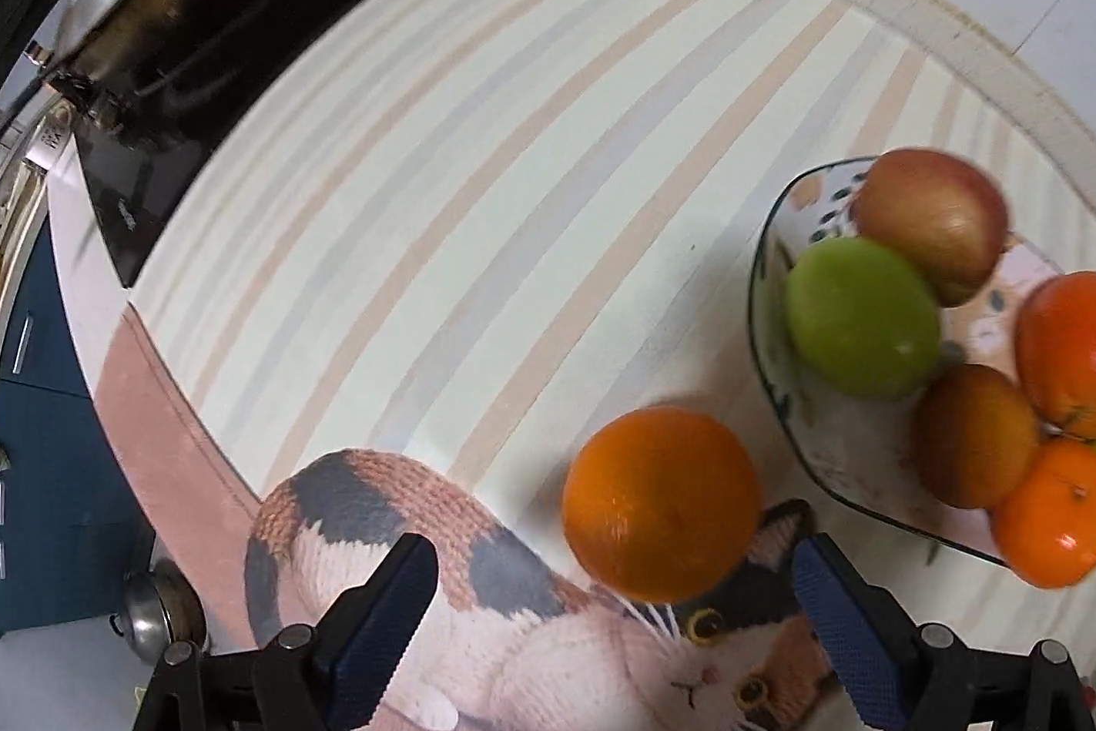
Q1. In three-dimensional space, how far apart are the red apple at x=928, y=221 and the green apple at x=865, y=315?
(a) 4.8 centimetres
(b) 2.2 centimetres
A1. a

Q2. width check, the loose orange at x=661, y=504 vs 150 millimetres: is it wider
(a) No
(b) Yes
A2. a

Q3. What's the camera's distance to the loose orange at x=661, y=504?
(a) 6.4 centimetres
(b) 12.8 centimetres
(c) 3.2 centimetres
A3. b

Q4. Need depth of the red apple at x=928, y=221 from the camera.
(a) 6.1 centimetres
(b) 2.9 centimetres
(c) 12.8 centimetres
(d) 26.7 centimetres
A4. c

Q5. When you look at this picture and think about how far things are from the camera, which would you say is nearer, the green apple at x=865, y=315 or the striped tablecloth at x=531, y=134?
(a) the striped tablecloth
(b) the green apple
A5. b

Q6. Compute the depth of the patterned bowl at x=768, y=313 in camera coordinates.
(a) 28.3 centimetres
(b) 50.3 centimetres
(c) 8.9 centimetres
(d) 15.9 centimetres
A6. d

